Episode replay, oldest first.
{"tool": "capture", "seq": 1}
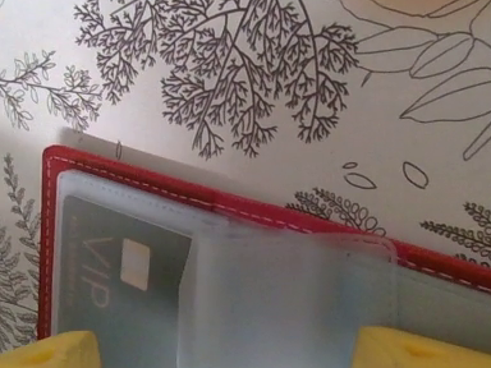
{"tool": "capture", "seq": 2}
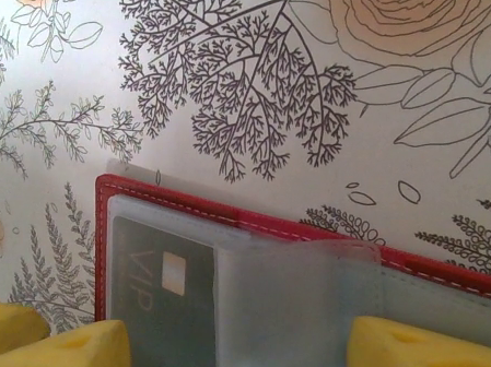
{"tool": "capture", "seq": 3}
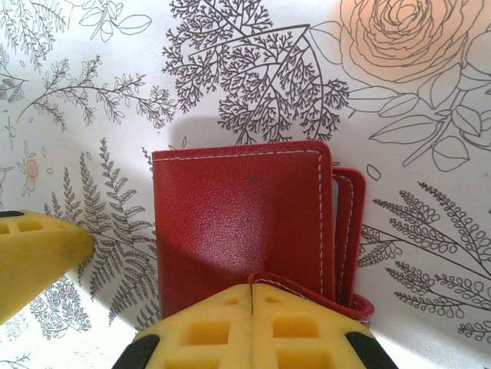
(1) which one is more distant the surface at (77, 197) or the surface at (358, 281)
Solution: The more distant is the surface at (77, 197).
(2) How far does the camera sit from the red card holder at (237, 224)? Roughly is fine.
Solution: Roughly 101 mm from the viewpoint.
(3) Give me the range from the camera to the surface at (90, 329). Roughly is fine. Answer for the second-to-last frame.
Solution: The surface at (90, 329) sits about 84 mm away.
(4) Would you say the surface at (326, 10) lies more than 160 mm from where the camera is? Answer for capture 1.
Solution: no
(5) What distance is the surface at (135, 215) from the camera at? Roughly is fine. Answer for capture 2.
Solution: About 127 mm from the camera.
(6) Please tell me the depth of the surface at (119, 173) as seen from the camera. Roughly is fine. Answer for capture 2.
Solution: Somewhere near 144 mm.
